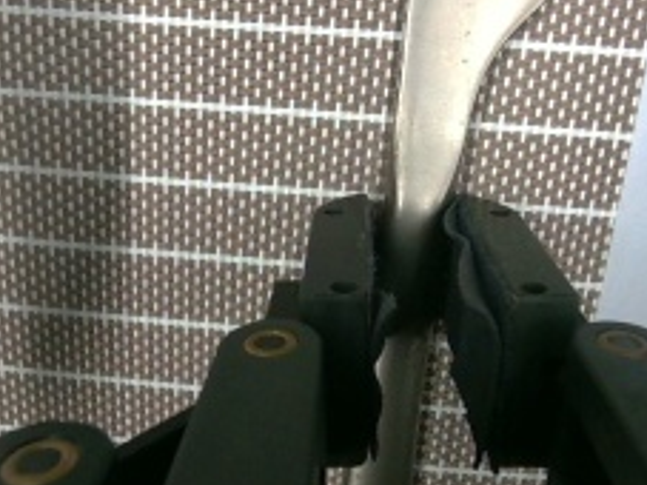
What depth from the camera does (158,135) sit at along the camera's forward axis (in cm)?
10.9

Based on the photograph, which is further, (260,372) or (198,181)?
(198,181)

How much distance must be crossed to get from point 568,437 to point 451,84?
0.059 metres

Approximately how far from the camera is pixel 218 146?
4.26 inches

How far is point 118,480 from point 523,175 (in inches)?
3.06

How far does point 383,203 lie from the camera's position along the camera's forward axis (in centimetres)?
10.3

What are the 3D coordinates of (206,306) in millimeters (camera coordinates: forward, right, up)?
(117, -22, -12)

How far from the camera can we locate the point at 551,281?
77 millimetres

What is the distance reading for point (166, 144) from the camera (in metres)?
0.109

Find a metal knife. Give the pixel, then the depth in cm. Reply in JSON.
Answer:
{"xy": [448, 104], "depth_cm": 10.3}

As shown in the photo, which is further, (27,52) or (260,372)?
(27,52)

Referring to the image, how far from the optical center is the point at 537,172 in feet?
0.342

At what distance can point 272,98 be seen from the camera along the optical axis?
105 mm

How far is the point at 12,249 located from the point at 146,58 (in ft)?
0.144

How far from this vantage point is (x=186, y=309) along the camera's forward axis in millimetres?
117

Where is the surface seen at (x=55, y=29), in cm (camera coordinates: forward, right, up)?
(10.6, -4.4, 3.5)

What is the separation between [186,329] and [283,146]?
1.55 inches
